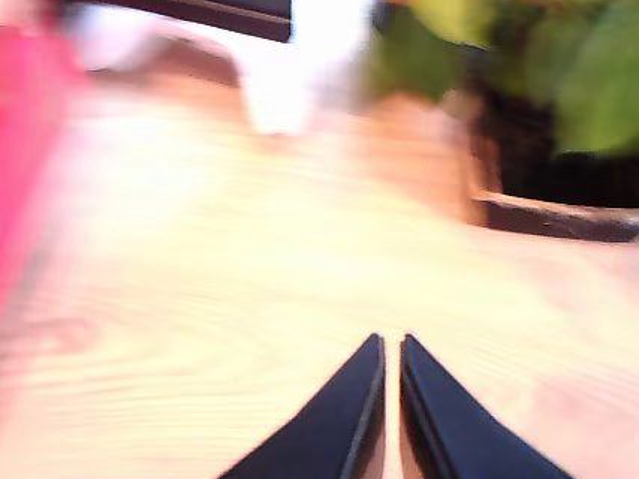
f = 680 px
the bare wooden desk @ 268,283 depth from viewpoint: 16.4 inches.
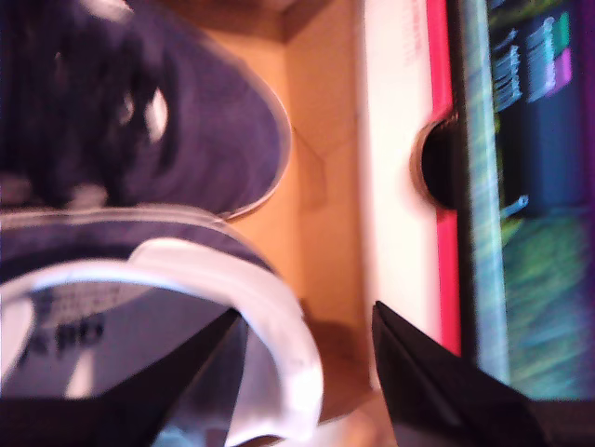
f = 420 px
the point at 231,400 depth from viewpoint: 4.4 inches.
